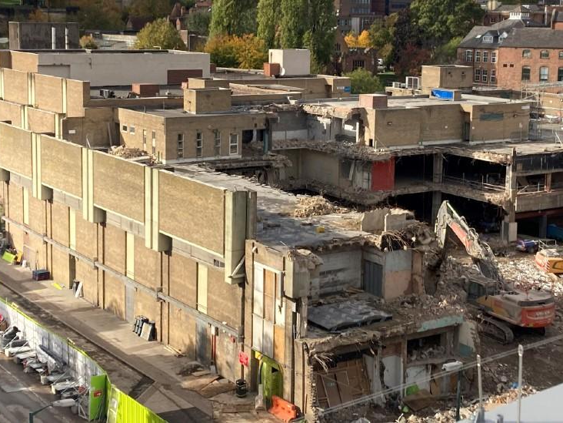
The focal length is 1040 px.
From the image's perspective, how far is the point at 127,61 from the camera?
247 ft

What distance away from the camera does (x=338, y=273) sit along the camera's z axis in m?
41.3

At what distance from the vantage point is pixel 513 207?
207 ft

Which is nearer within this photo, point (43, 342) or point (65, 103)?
point (43, 342)

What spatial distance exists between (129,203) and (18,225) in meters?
16.8

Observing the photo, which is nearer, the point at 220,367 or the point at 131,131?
the point at 220,367

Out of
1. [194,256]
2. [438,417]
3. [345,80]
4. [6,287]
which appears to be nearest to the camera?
[438,417]

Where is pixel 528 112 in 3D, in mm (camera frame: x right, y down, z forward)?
(16895, -6802, 70681)

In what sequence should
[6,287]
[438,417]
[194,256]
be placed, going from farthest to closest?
[6,287], [194,256], [438,417]

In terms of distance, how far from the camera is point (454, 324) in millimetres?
40039

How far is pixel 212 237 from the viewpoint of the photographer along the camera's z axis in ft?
134

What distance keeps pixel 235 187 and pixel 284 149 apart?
23832mm

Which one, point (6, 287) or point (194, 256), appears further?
point (6, 287)

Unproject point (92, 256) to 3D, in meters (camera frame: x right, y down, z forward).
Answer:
(-9.53, 2.29, 52.58)

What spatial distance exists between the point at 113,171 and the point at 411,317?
661 inches

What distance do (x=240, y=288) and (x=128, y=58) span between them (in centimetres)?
3930

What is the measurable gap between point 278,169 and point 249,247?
1003 inches

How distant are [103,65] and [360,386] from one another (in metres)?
43.0

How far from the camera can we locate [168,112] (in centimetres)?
6190

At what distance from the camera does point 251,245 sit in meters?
38.9

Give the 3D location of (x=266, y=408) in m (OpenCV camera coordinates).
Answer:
(-0.55, 7.24, 38.15)

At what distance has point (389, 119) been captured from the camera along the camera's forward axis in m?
65.0

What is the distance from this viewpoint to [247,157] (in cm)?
6091
